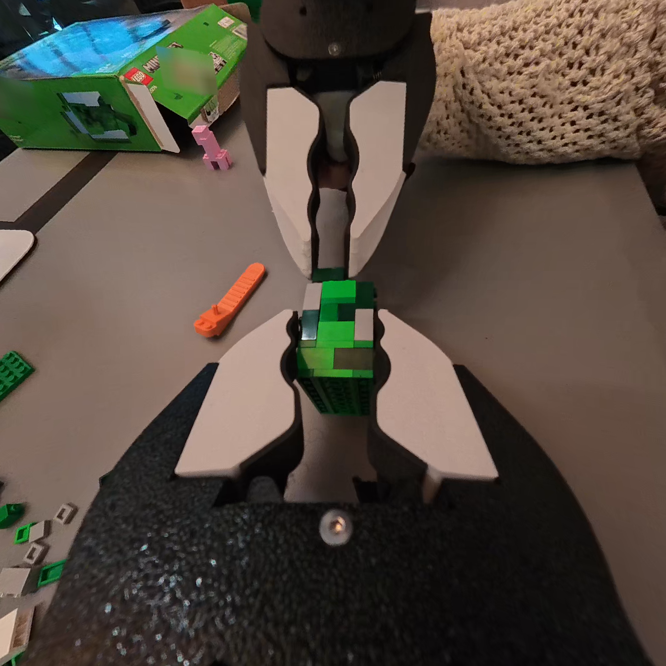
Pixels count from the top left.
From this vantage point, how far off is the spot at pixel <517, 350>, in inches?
It's roughly 6.8 in from the lens.
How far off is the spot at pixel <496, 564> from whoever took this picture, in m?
Around 0.045 m.
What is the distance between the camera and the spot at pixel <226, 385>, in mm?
Close to 84 mm.
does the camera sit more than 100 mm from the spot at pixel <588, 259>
yep
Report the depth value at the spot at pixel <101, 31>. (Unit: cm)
Roughly 37.9 cm.
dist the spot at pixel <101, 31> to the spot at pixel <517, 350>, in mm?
Looks like 634 mm.
